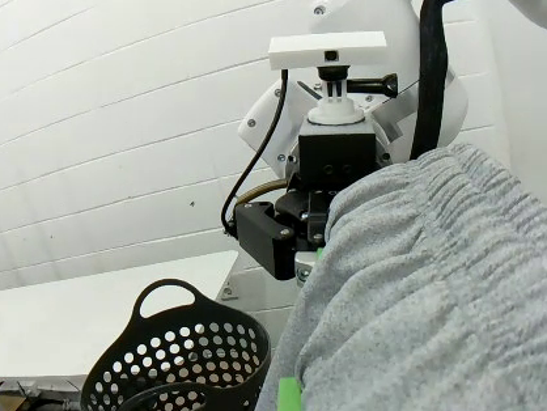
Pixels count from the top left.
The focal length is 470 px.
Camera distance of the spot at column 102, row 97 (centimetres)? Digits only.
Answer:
164.2
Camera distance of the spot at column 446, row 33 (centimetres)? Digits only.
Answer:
148.2
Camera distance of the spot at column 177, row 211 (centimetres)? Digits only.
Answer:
172.3
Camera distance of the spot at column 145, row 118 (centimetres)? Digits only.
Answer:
165.2
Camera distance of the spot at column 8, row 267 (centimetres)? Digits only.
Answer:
188.4
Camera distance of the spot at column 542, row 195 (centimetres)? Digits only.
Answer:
157.7
